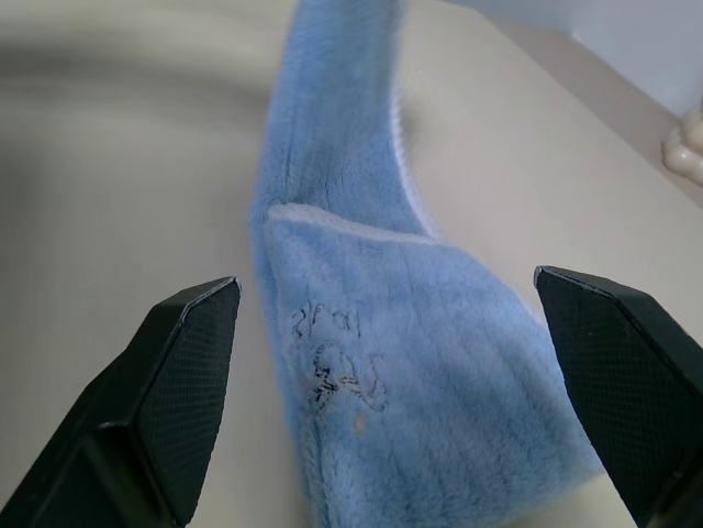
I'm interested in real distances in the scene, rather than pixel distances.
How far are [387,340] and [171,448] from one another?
91 millimetres

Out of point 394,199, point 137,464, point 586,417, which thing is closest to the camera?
point 137,464

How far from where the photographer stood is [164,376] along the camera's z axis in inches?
2.55

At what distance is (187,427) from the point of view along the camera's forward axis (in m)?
0.072

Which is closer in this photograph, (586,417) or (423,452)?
(586,417)

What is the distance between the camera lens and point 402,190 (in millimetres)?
233

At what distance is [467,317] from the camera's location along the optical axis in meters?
0.162

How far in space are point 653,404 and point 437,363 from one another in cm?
8.1

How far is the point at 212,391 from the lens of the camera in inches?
3.32

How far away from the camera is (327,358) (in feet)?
0.447

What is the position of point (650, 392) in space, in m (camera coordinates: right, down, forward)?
(0.046, 0.020, 0.065)

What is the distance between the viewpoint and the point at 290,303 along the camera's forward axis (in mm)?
154

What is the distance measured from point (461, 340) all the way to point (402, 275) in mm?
36

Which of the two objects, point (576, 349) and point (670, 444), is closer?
point (670, 444)

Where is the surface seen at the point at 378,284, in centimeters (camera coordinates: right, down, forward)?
(1.3, 0.8, 16.9)

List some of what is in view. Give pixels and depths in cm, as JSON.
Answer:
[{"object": "towel", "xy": [386, 363], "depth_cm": 14.0}]

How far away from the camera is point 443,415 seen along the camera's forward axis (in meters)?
0.129

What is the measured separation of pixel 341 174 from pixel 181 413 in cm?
17.0
